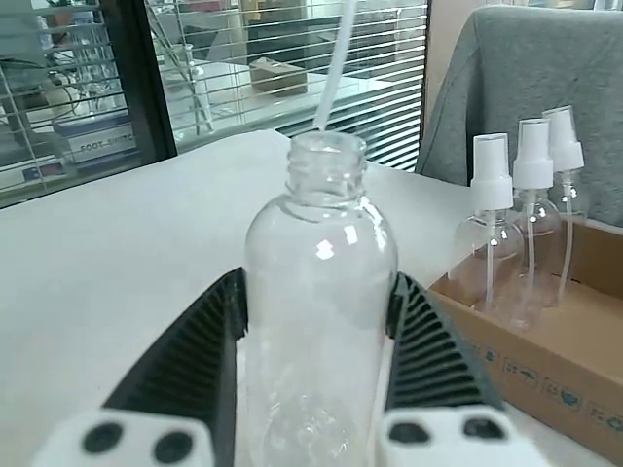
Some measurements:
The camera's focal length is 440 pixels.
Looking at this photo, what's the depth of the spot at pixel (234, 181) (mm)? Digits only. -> 664
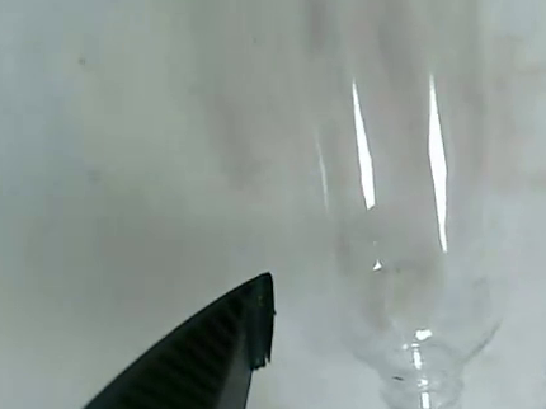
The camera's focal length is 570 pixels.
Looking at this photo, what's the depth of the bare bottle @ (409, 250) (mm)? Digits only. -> 155
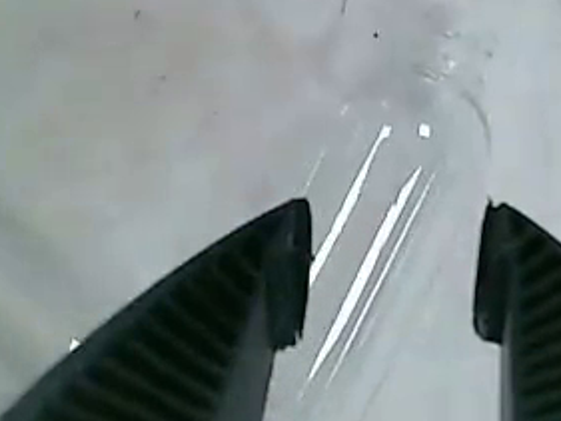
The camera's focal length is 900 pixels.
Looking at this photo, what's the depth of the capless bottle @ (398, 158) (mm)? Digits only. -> 233
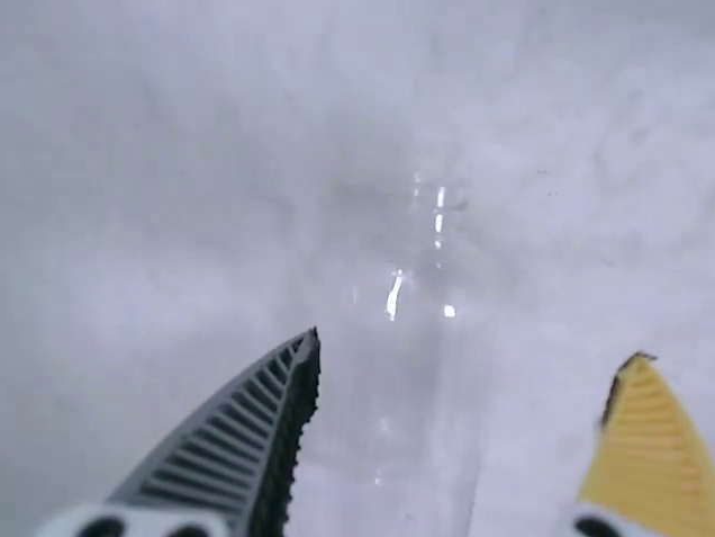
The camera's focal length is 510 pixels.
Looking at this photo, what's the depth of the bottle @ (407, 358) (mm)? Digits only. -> 159
